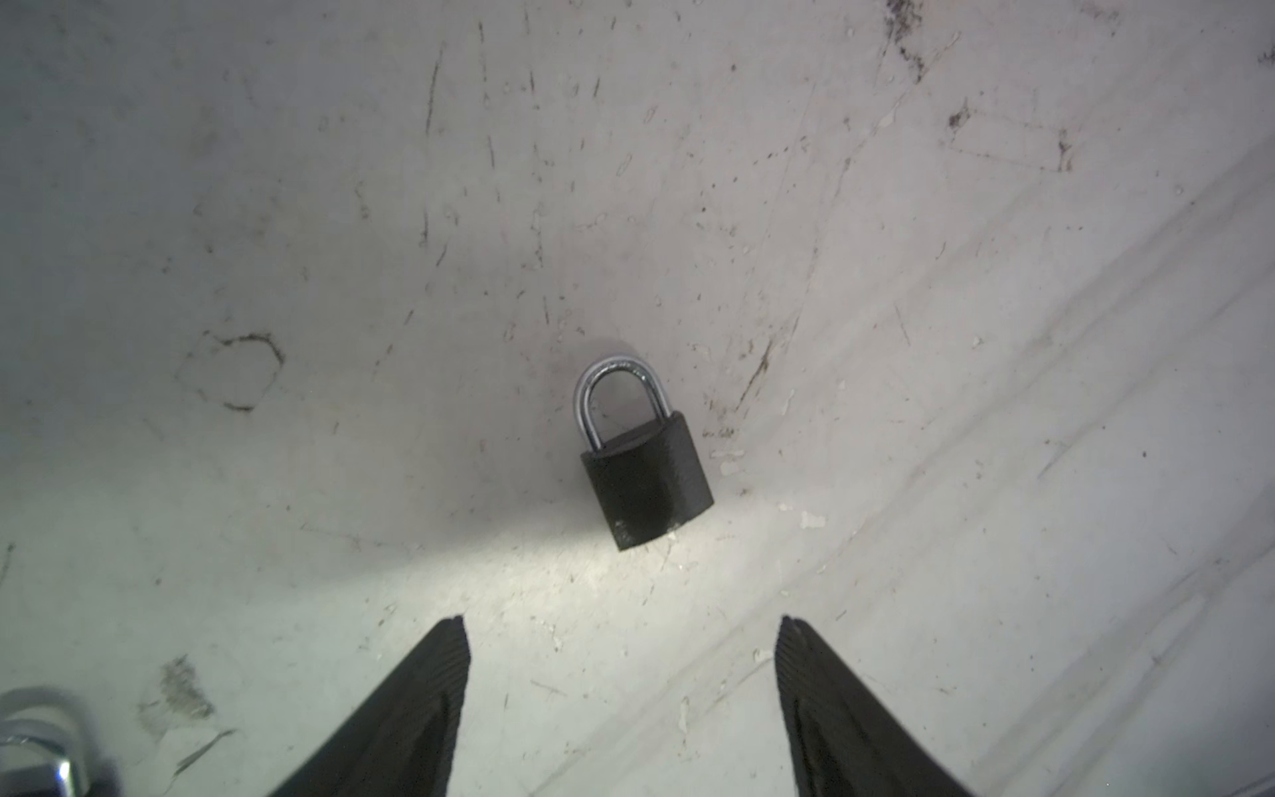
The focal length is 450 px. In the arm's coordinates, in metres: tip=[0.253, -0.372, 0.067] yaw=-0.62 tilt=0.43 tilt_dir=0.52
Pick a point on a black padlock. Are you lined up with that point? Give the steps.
Black padlock: pixel (645, 475)
Where the gripper would land: (594, 555)
Gap right in the image ≈ 0.013 m
Gap up in the image ≈ 0.027 m
Image right, in the arm's axes = (cos(yaw), sin(yaw)) = (cos(-0.62), sin(-0.62)) = (0.814, -0.581)
Image up, in the arm's axes = (-sin(yaw), cos(yaw)) = (0.581, 0.814)
Move = gap right × image right + gap up × image up = 0.013 × (0.814, -0.581) + 0.027 × (0.581, 0.814) = (0.026, 0.014) m
Goal = tip + move = (0.253, -0.372) + (0.026, 0.014) = (0.279, -0.358) m
Length of the move = √(0.026² + 0.014²) = 0.030 m
Lined up (within 0.02 m)? 0.030 ≥ 0.02, so no
